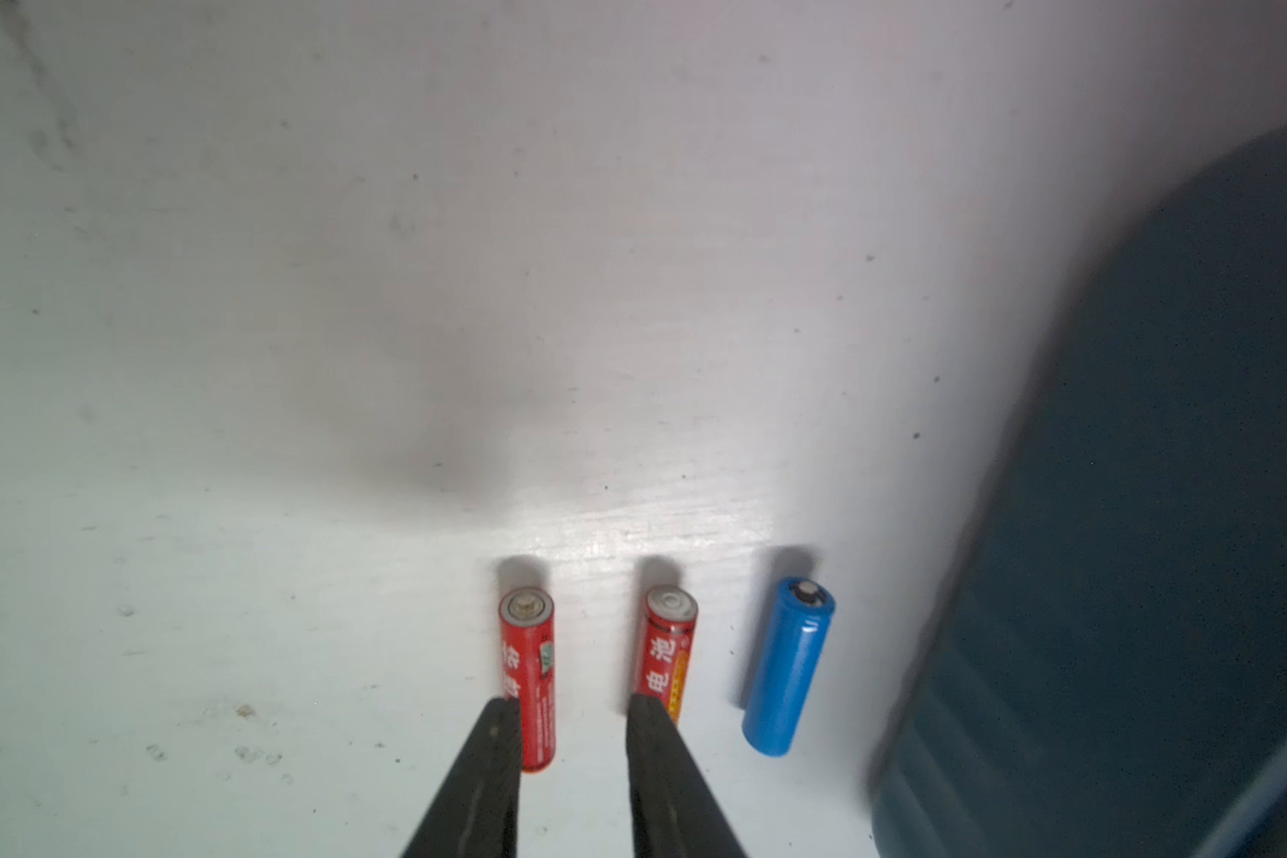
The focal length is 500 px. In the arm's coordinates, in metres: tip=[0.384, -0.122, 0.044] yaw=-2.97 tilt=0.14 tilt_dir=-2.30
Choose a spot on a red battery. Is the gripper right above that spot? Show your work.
Red battery: at (527, 678)
Spot straight below the gripper: (565, 597)
Offset right in the image ≈ -0.010 m
Offset up in the image ≈ -0.011 m
Image right, in the arm's axes = (cos(yaw), sin(yaw)) = (cos(-2.97), sin(-2.97)) = (-0.985, -0.171)
Image up, in the arm's axes = (-sin(yaw), cos(yaw)) = (0.171, -0.985)
Move = offset right × image right + offset up × image up = -0.010 × (-0.985, -0.171) + (-0.011) × (0.171, -0.985) = (0.008, 0.013) m
Goal = tip + move = (0.384, -0.122) + (0.008, 0.013) = (0.392, -0.109) m
Length of the move = √(0.008² + 0.013²) = 0.015 m
Lined up (within 0.02 m)? 0.015 < 0.02, so yes
